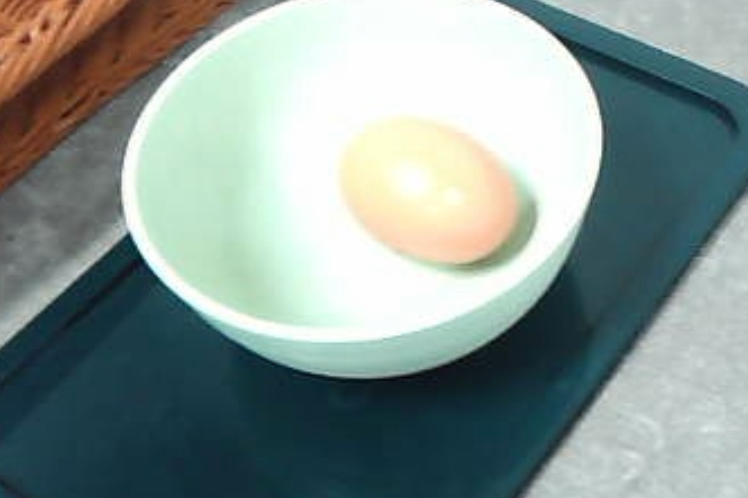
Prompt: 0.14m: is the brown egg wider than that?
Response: no

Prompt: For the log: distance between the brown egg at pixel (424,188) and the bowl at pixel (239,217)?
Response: 0.066m

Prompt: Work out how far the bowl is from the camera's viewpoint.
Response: 0.321m

